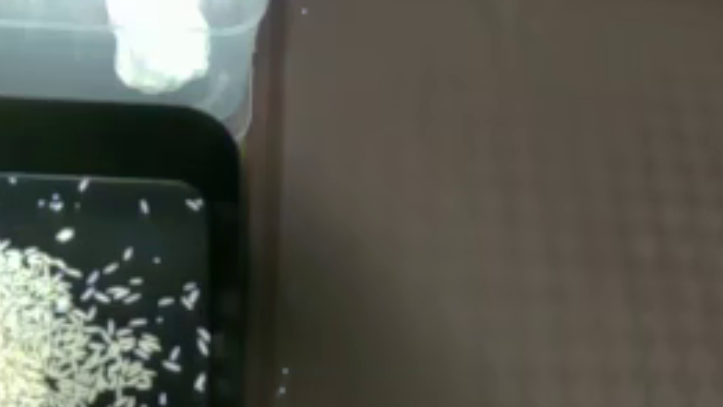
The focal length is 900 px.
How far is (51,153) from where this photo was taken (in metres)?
0.356

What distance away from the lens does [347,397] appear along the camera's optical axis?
0.342m

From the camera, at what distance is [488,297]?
377 millimetres

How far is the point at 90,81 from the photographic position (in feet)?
1.170

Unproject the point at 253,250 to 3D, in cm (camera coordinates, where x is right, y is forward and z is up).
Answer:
(-4.5, 36.5, -1.9)

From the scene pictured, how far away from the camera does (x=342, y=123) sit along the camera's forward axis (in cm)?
40.6

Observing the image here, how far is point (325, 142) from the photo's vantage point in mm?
399

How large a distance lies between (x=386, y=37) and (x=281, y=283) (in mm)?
140

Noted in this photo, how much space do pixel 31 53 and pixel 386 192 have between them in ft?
0.507

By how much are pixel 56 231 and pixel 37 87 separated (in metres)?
0.058

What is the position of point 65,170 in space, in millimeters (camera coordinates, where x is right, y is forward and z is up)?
(-122, 363, 14)

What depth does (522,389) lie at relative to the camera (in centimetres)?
35.9

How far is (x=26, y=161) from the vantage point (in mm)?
357

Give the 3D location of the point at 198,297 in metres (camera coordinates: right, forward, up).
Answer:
(-0.065, 0.350, -0.037)

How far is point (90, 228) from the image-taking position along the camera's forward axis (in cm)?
35.5

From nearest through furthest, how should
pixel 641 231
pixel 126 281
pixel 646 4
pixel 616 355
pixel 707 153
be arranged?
pixel 126 281, pixel 616 355, pixel 641 231, pixel 707 153, pixel 646 4

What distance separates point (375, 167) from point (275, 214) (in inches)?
2.02

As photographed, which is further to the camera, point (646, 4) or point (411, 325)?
point (646, 4)

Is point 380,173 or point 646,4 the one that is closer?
point 380,173

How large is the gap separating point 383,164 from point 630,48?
0.152 m

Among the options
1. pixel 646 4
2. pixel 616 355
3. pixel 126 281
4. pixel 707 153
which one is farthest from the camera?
pixel 646 4

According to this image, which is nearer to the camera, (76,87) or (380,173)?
(76,87)

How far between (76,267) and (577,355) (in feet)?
0.673
